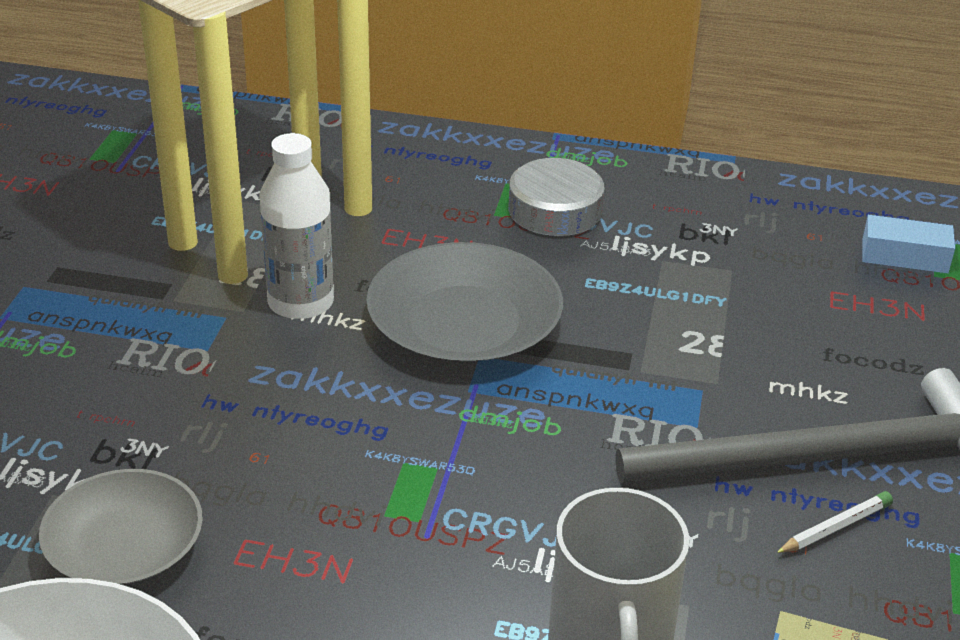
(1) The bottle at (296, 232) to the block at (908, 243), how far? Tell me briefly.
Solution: Straight-line distance, the bottle at (296, 232) to the block at (908, 243): 53 centimetres.
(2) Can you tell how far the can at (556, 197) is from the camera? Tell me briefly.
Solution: The camera sees the can at (556, 197) at a depth of 131 centimetres.
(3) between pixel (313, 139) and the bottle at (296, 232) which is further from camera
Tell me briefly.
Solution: Of pixel (313, 139) and the bottle at (296, 232), the one farther from the camera is pixel (313, 139).
